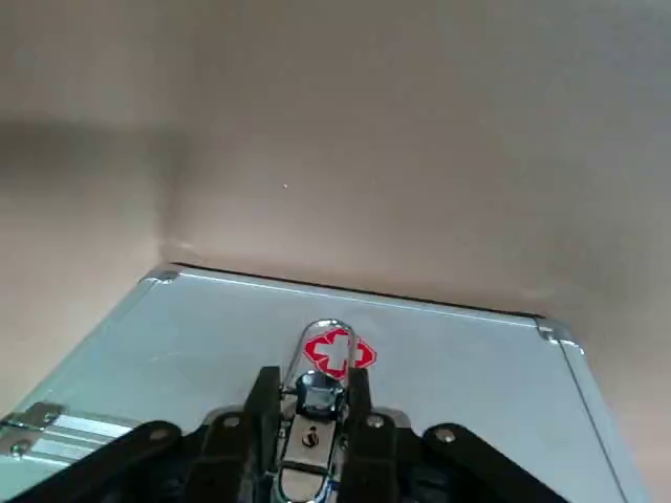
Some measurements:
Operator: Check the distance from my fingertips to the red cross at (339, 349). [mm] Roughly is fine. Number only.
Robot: 37
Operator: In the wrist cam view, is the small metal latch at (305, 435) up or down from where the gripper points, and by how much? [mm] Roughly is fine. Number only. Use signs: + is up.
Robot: -10
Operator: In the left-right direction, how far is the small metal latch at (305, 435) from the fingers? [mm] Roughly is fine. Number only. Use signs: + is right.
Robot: -3
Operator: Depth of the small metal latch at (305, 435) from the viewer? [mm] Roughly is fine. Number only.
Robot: 143
